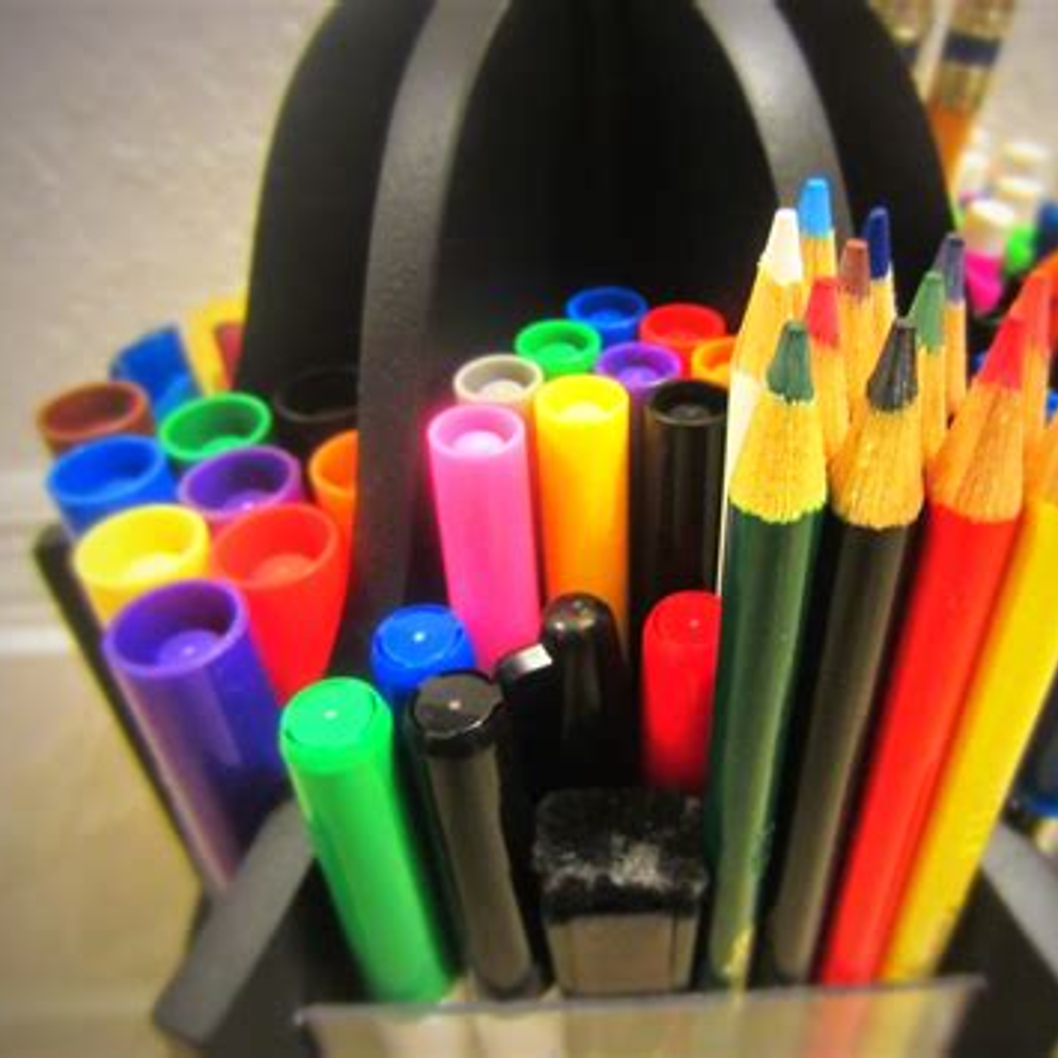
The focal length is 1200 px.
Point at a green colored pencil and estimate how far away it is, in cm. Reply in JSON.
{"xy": [761, 645], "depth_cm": 12.2}
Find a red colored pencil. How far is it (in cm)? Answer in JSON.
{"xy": [934, 657], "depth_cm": 12.6}
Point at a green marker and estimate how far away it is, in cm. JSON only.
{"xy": [365, 835], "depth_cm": 13.3}
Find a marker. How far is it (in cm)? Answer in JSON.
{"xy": [481, 830], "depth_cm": 13.1}
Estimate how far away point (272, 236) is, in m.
0.172
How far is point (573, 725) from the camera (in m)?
0.141
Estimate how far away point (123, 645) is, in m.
0.137
